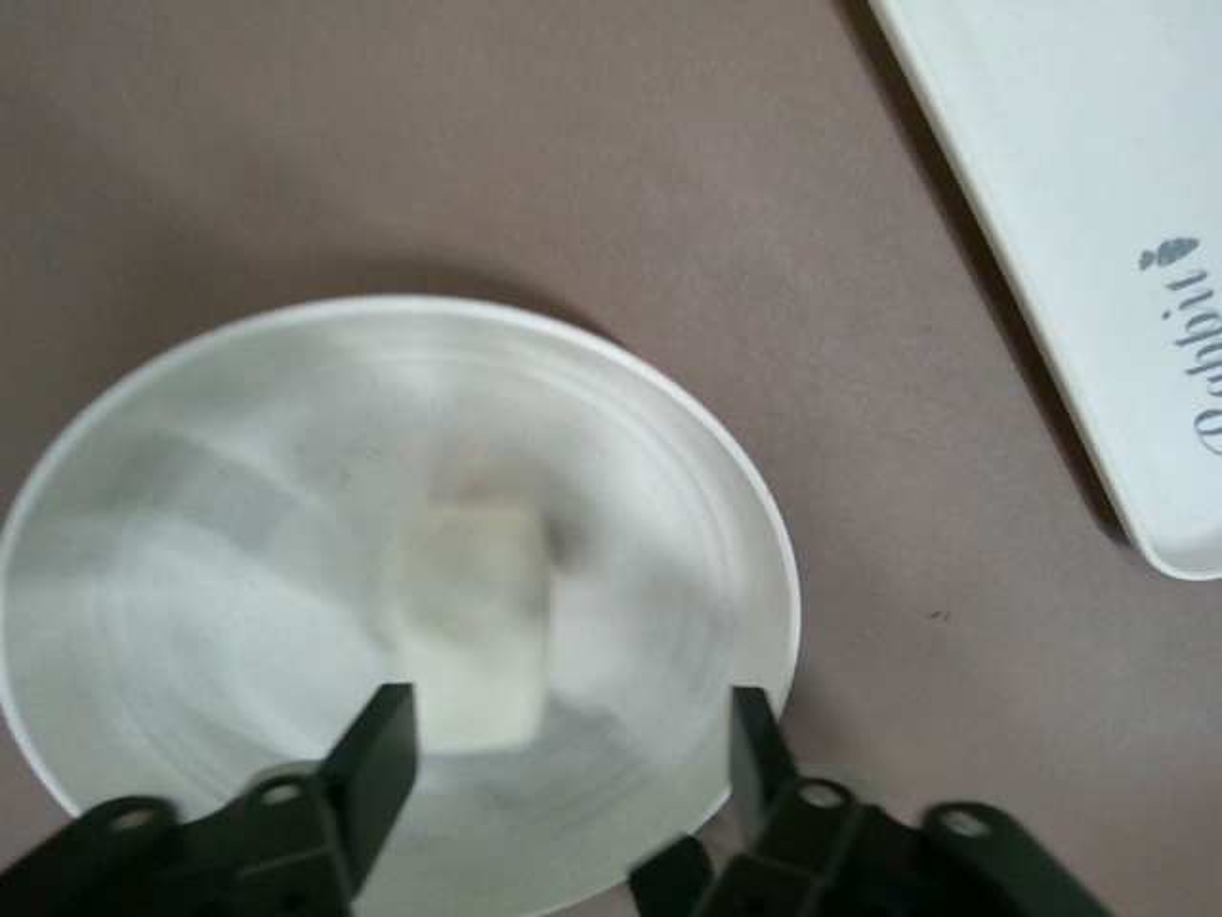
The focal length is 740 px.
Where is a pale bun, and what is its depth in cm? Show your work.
Position in the image: (474, 619)
Edge pixels: (461, 752), (468, 492)
Span in the image = √((468 - 461)² + (752 - 492)²) = 260 px
Real span ≈ 7.0 cm
Depth = focal length × real span / span in the image = 740 × 7.0 / 260 = 19.9 cm
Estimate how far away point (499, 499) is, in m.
0.19
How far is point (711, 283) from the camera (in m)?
0.18
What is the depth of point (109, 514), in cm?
16.8
